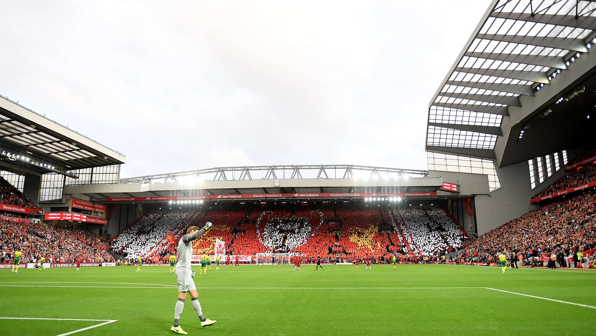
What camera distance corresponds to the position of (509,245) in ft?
131

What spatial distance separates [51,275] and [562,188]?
183 ft

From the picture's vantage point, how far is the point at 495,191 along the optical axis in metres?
53.3

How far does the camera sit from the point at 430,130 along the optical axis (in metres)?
49.1

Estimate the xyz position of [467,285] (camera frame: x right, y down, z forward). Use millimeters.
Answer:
(7224, 4968, 14633)

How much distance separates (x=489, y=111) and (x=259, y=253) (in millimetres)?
38168

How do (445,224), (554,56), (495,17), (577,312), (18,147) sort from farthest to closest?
(445,224) → (18,147) → (554,56) → (495,17) → (577,312)

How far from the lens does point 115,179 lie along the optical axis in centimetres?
5953

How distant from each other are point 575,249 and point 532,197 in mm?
27996

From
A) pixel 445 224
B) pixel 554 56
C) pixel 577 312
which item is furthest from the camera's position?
pixel 445 224

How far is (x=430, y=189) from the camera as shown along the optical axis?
56188 millimetres

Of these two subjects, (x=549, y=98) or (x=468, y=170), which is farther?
(x=468, y=170)

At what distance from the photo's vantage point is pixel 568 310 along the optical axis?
25.4 feet

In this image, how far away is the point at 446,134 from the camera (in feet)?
164

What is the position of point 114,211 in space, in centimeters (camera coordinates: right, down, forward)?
(-3524, 837, 6606)

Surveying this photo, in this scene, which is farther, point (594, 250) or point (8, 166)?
point (8, 166)

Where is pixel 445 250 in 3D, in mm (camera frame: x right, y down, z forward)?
(22726, 12737, 53000)

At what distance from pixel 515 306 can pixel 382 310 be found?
3.34 meters

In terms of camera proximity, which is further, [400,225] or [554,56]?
[400,225]

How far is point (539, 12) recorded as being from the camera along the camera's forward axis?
24156 mm

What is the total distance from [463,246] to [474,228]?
16.0ft

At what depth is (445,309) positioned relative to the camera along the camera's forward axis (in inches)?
337

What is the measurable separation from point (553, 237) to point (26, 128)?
57.7 metres
